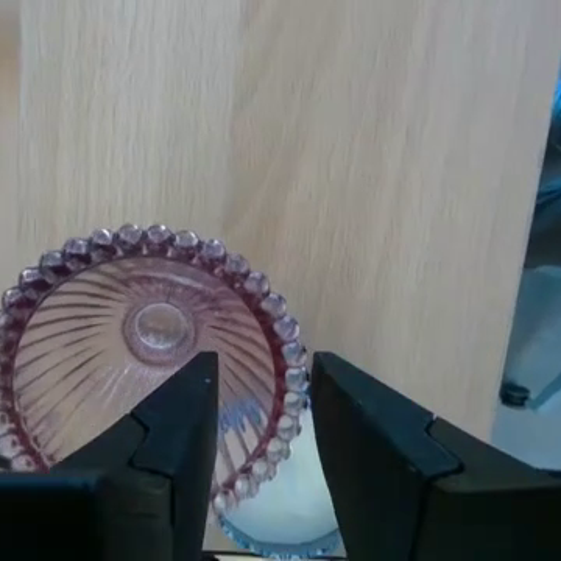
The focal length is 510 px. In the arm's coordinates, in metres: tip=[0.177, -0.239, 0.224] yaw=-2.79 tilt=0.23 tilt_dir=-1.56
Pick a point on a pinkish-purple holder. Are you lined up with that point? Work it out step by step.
Pinkish-purple holder: at (158, 326)
Where the gripper would land: (255, 358)
Gap right in the image ~ -0.023 m
Gap up in the image ~ 0.006 m
Image right, in the arm's axes = (cos(yaw), sin(yaw)) = (cos(-2.79), sin(-2.79)) = (-0.939, -0.344)
Image up, in the arm's axes = (-sin(yaw), cos(yaw)) = (0.344, -0.939)
Move = gap right * image right + gap up * image up = -0.023 * (-0.939, -0.344) + 0.006 * (0.344, -0.939) = (0.024, 0.002) m
Target = tip + move = (0.177, -0.239) + (0.024, 0.002) = (0.201, -0.237) m
Distance to move = sqrt(0.024**2 + 0.002**2) = 0.024 m
Lined up (within 0.02 m)? 0.024 >= 0.02, so no
